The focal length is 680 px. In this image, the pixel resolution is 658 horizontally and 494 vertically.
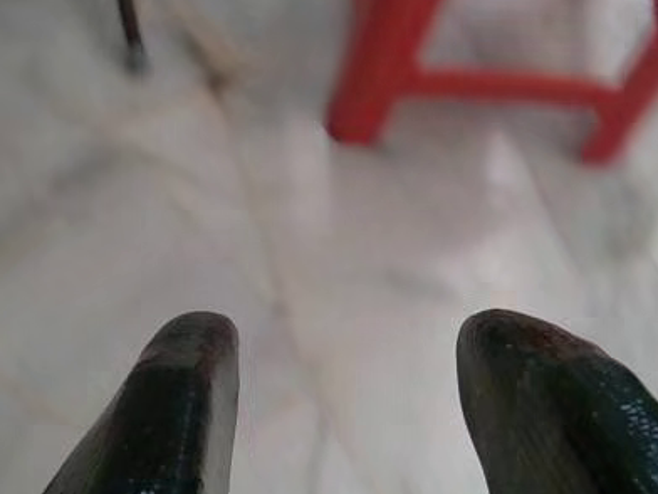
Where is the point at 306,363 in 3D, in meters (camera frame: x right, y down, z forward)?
(-0.027, 0.131, 0.760)

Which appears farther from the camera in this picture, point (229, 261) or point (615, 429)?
point (229, 261)

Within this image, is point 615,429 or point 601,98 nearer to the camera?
point 615,429

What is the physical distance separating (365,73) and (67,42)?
1.290 ft

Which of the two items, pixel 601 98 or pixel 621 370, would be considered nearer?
pixel 621 370

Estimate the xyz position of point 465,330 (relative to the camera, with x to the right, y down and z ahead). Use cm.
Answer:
(2.0, 1.2, 10.3)

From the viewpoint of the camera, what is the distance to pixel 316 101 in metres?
0.869

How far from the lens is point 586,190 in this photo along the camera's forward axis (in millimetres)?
873

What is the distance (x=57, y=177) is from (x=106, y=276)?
14.1cm

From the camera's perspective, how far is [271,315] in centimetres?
78.3

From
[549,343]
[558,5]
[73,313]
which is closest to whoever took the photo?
[549,343]

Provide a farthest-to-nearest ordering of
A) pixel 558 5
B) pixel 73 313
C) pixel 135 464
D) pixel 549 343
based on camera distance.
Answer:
1. pixel 558 5
2. pixel 73 313
3. pixel 549 343
4. pixel 135 464

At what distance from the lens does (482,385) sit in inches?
3.62

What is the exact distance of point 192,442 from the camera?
62mm

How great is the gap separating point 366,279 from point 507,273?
0.168 metres

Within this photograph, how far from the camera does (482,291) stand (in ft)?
2.699

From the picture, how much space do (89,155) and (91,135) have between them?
0.087ft

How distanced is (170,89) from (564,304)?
0.544 m

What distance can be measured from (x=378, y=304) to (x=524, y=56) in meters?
0.373

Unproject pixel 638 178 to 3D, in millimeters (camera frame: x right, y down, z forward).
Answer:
(374, -82, 883)

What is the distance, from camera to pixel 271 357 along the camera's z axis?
760mm

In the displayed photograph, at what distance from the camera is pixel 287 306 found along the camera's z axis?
2.589 ft

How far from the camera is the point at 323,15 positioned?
2.951 ft
